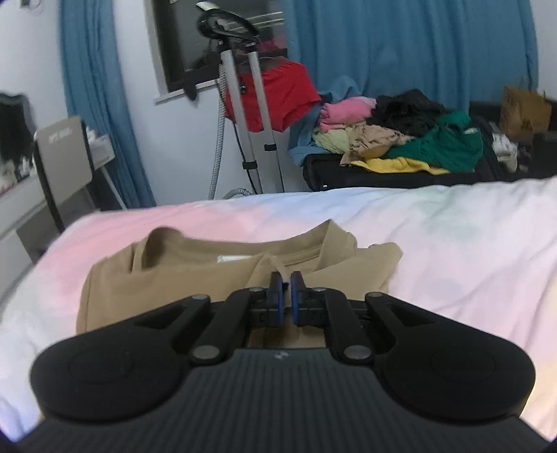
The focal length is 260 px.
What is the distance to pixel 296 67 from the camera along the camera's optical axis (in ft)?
2.883

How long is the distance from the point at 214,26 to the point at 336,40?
26.56 inches

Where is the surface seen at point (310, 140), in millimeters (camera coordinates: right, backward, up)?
(120, -1111, 341)

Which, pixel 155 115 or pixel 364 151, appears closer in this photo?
pixel 364 151

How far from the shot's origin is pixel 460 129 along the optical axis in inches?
29.89

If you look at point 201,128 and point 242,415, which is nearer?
point 242,415

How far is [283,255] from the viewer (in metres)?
0.196

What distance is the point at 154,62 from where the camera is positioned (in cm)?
122.6

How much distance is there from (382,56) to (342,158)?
659 millimetres

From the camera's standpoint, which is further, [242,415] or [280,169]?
[280,169]

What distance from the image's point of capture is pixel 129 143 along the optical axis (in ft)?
4.653

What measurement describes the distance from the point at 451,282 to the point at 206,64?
159.1cm

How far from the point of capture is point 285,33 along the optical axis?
0.992m

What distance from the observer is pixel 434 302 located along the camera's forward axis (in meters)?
0.178

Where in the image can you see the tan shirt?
[195,279]

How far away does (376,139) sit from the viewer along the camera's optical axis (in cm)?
86.4

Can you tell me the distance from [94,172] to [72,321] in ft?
4.079

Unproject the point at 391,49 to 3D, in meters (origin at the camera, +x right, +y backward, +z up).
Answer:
(0.545, -1.016, 0.842)
